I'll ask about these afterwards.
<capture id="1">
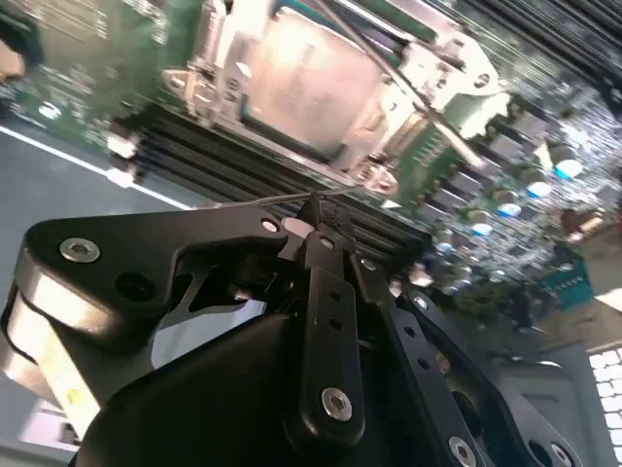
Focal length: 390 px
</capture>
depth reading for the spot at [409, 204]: 17cm.
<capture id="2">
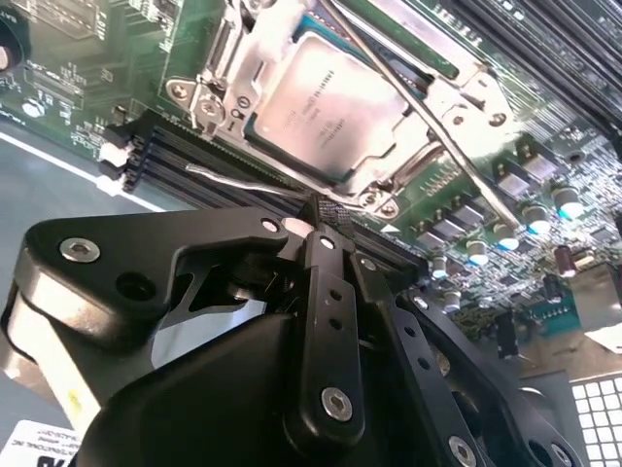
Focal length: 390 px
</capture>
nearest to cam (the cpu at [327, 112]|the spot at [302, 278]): The spot at [302, 278].
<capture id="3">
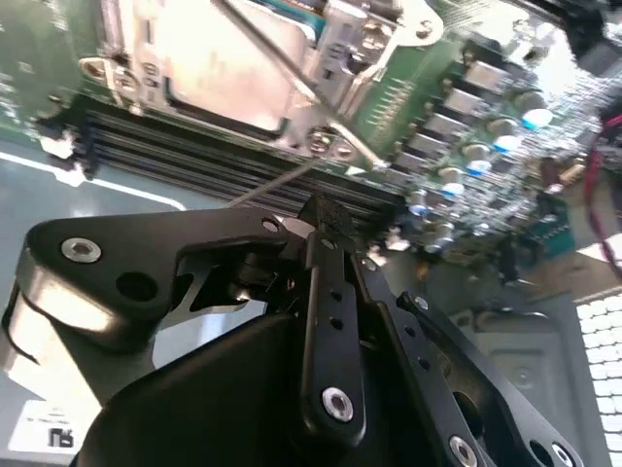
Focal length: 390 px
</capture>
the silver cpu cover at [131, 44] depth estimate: 11cm.
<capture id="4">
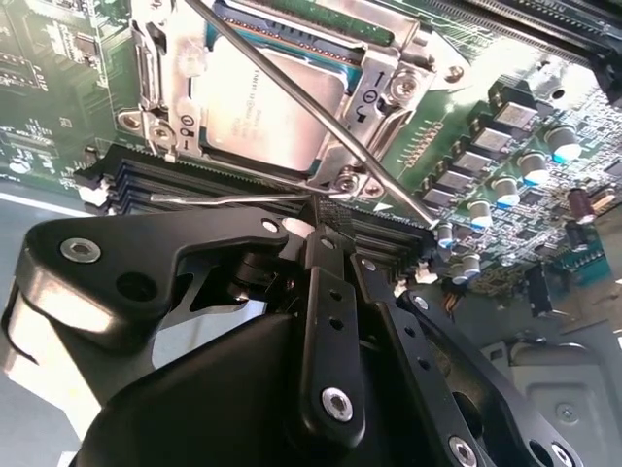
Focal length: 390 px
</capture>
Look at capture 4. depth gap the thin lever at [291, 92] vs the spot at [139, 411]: 6cm.
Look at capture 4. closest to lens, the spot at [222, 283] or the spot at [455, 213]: The spot at [222, 283].
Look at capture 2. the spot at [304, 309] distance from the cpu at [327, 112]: 7cm.
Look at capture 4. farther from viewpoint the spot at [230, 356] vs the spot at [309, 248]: The spot at [309, 248].
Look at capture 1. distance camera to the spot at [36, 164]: 17cm.
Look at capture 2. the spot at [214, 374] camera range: 7cm.
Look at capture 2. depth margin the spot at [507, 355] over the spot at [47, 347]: 13cm.
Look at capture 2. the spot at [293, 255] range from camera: 11cm.
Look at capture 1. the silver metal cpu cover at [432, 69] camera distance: 12cm.
